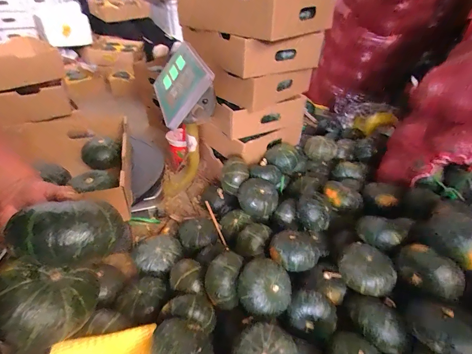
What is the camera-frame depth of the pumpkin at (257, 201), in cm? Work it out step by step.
Edge pixels: (259, 177), (259, 220)
Physical size parallel to the image plane ≈ 10.4 cm
Apparent size = 220 - 177 = 43 px
Focal length ≈ 280 px
Distance from the camera = focal length × physical size / apparent size = 280 × 10.4 / 43 = 67.7 cm
